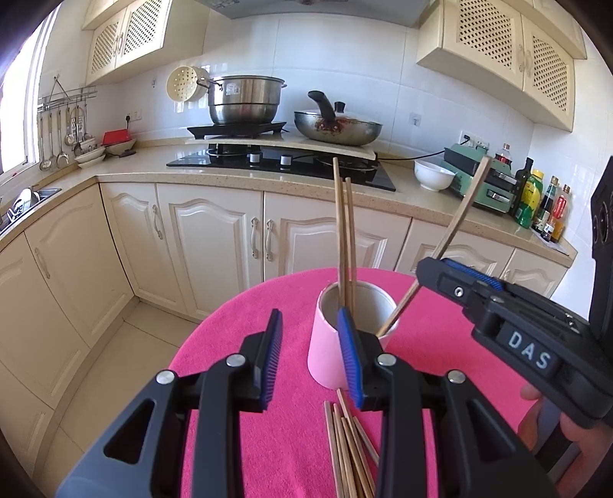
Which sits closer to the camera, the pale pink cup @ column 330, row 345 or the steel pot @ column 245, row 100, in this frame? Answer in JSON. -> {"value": "pale pink cup"}
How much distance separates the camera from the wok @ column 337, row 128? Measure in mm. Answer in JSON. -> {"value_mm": 611}
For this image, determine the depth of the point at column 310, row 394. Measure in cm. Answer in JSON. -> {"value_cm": 23}
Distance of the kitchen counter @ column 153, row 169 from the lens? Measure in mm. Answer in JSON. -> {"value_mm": 639}
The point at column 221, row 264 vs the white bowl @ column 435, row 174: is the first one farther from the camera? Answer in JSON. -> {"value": true}
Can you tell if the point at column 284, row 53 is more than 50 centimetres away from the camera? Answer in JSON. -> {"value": true}
